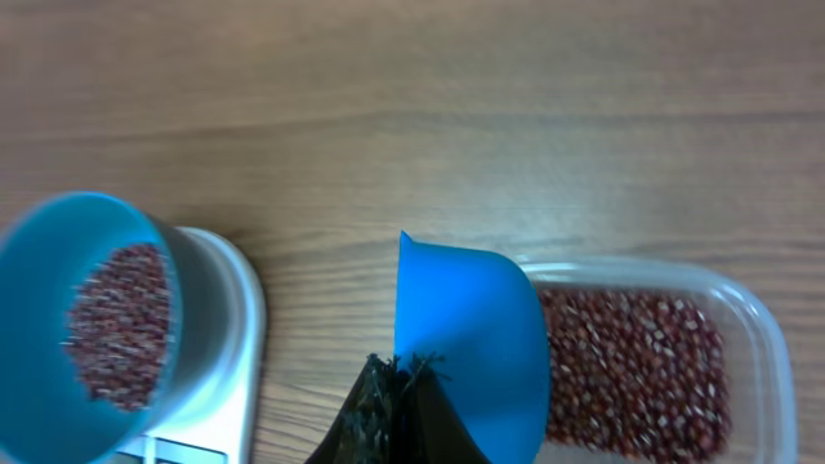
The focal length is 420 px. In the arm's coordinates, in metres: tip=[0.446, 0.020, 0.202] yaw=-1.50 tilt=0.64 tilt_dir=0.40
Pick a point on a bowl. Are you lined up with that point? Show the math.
Bowl: at (763, 407)
Spot straight below the gripper: (478, 331)
Offset right in the image ≈ 0.134 m
Offset up in the image ≈ -0.028 m
Image right, in the arm's axes = (cos(yaw), sin(yaw)) = (cos(-1.50), sin(-1.50)) = (0.071, -0.997)
Image up, in the arm's axes = (-sin(yaw), cos(yaw)) = (0.997, 0.071)
Move = offset right · image right + offset up · image up = 0.134 · (0.071, -0.997) + (-0.028) · (0.997, 0.071) = (-0.018, -0.136) m
Target = tip + move = (0.446, 0.020) + (-0.018, -0.136) = (0.428, -0.116) m
Length of the move = √((-0.018)² + (-0.136)²) = 0.137 m
Lined up (within 0.02 m)? 0.137 ≥ 0.02, so no
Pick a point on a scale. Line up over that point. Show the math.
Scale: at (201, 436)
Spot straight below the gripper: (478, 331)
Offset right in the image ≈ -0.203 m
Offset up in the image ≈ -0.081 m
Image right, in the arm's axes = (cos(yaw), sin(yaw)) = (cos(-1.50), sin(-1.50)) = (0.071, -0.997)
Image up, in the arm's axes = (-sin(yaw), cos(yaw)) = (0.997, 0.071)
Move = offset right · image right + offset up · image up = -0.203 · (0.071, -0.997) + (-0.081) · (0.997, 0.071) = (-0.095, 0.197) m
Target = tip + move = (0.446, 0.020) + (-0.095, 0.197) = (0.351, 0.217) m
Length of the move = √((-0.095)² + 0.197²) = 0.219 m
Lined up before the move (within 0.02 m)? 0.219 ≥ 0.02, so no
